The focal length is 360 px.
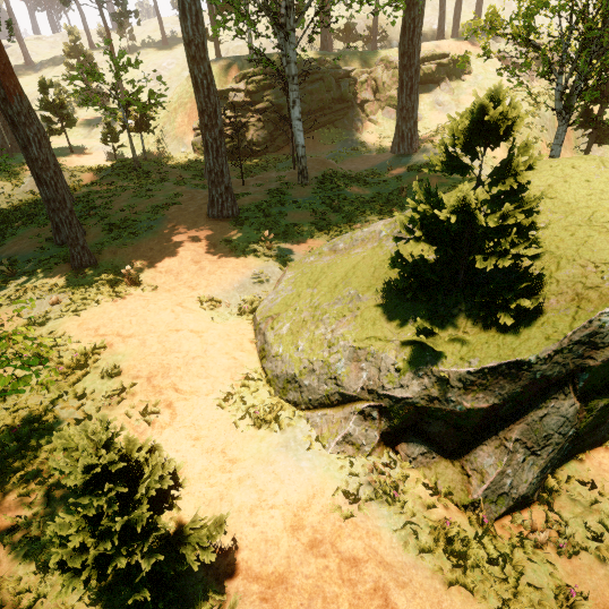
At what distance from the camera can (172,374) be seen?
9732mm

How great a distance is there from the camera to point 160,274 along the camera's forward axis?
14355 millimetres

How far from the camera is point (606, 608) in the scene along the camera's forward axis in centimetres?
594

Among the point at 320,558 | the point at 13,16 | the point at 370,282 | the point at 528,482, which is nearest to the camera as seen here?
the point at 320,558

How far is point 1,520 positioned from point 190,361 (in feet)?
15.5

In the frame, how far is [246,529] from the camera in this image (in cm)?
657

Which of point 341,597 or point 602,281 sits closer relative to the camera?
point 341,597

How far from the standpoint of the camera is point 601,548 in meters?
6.47

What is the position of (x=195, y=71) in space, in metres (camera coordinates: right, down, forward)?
(-4.54, -9.66, 14.82)

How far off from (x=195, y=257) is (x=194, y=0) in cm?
992

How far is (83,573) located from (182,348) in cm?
660

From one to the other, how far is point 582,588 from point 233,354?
28.0 feet

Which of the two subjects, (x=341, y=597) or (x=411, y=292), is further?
(x=411, y=292)

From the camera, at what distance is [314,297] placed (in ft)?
32.3

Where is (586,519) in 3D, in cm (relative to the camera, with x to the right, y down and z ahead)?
(527, 400, 682)

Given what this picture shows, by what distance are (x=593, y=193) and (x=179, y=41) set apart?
82.5 metres

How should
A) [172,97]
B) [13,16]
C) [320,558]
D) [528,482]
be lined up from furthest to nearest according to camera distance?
[13,16]
[172,97]
[528,482]
[320,558]

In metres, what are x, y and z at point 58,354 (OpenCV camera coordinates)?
(-6.91, 1.40, 10.27)

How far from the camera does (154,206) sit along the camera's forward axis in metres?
19.2

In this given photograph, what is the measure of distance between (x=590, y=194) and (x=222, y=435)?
9748 mm

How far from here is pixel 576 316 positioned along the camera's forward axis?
20.1ft

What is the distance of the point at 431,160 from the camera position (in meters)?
6.81

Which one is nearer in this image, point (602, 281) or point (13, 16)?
point (602, 281)
